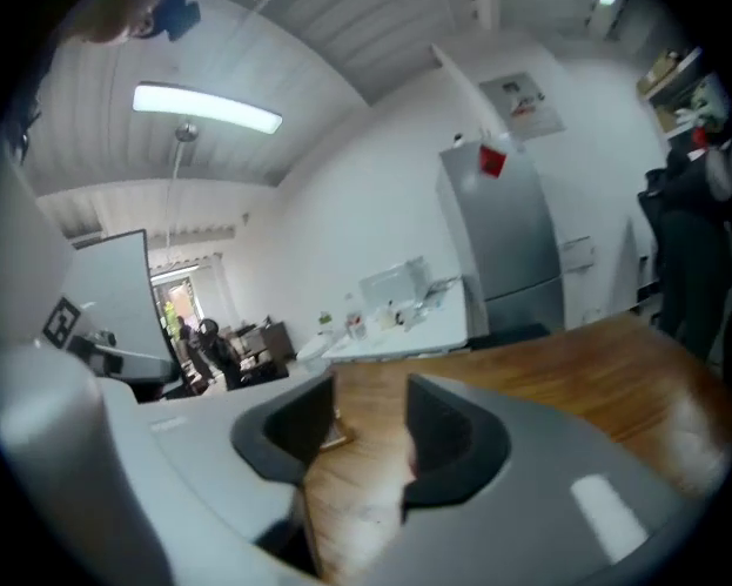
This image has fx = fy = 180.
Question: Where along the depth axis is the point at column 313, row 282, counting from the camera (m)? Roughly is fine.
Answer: around 2.30 metres

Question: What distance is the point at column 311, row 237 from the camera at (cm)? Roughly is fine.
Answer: around 212 centimetres

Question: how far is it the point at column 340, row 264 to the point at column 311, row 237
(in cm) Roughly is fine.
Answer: around 54 centimetres

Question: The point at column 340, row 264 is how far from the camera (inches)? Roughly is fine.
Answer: around 79 inches

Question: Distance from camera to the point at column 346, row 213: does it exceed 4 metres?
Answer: no

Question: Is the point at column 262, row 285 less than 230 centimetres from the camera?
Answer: no

